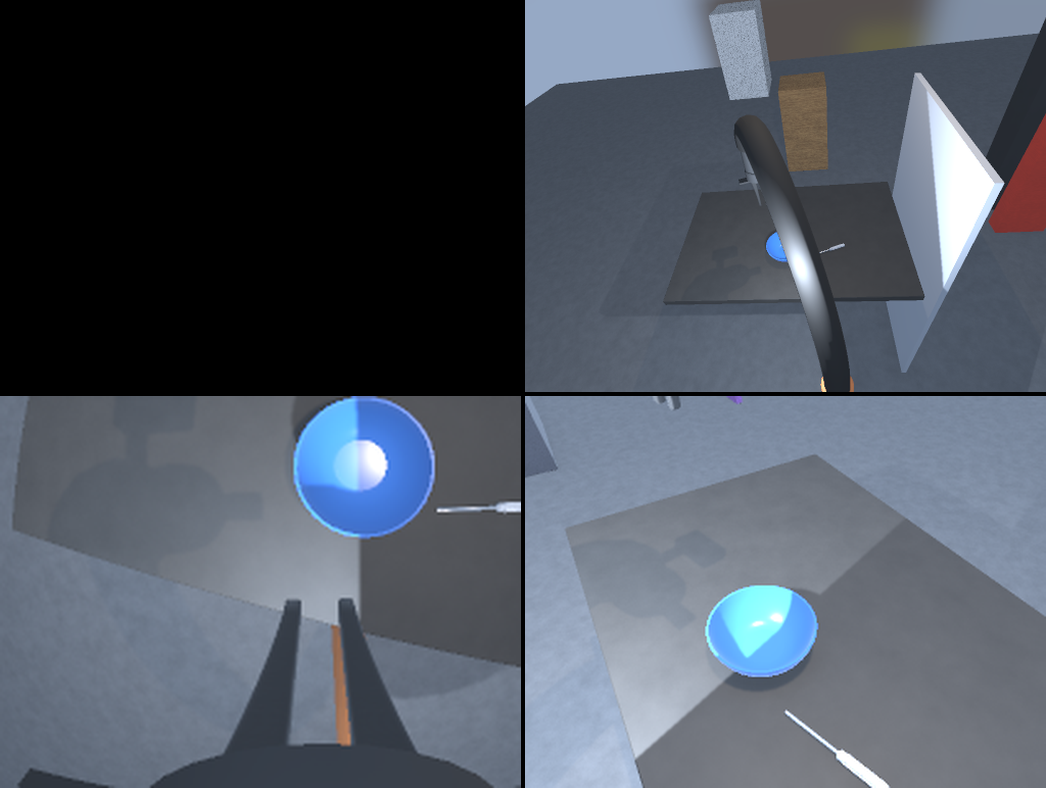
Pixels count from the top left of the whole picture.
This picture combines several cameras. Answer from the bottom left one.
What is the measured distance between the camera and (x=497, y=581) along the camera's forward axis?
0.465 metres

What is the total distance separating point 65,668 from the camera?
158.5cm

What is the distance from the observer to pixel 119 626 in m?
1.470

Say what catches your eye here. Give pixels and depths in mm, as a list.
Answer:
- bowl [364, 466]: 438 mm
- screwdriver [502, 508]: 422 mm

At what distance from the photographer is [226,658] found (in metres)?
1.451

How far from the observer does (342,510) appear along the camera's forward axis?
17.50 inches

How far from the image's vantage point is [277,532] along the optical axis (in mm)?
483

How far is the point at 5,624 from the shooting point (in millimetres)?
1564

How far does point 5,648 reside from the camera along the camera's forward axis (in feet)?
5.289
